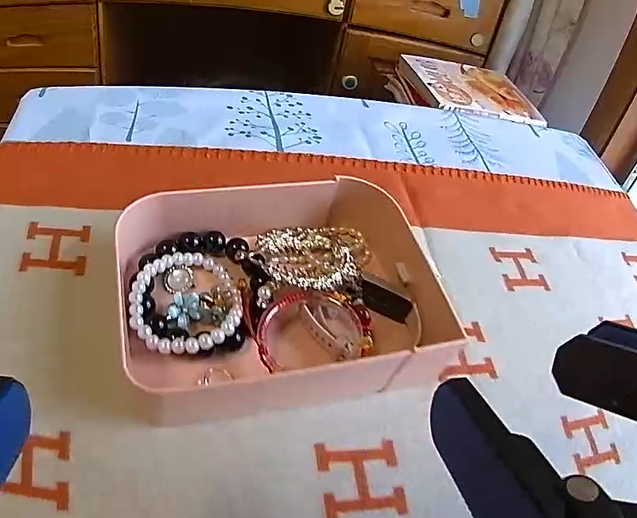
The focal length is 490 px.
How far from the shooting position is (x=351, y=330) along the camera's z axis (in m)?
0.27

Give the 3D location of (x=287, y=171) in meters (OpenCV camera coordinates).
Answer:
(-0.024, -0.070, 0.386)

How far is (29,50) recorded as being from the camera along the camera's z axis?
0.84 m

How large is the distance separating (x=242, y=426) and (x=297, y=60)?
1.21 m

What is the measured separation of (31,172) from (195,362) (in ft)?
0.68

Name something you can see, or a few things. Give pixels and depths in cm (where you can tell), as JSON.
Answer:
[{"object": "red bangle", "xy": [276, 343]}, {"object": "book", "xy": [475, 88], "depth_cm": 81.0}, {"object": "H-patterned blanket", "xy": [196, 510], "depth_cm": 21.2}, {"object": "white pearl bracelet", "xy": [180, 343]}, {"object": "floral sheet", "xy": [268, 124], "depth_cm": 42.9}, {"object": "pink tray", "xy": [149, 216], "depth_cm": 28.2}]

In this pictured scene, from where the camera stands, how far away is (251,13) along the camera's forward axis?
1072mm

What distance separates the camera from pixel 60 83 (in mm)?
919

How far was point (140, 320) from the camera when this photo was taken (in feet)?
0.82

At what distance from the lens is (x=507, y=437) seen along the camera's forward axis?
91 millimetres

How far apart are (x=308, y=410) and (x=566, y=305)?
0.23 m

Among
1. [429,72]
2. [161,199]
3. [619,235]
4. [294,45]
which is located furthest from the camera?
[294,45]

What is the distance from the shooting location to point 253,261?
300 millimetres

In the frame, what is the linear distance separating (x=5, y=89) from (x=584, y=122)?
1.28 meters

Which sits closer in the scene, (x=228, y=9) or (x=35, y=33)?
(x=35, y=33)

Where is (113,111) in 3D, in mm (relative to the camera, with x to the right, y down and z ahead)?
(-181, -134, 399)

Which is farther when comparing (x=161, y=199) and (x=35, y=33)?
(x=35, y=33)

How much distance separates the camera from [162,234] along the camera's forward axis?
29.7cm
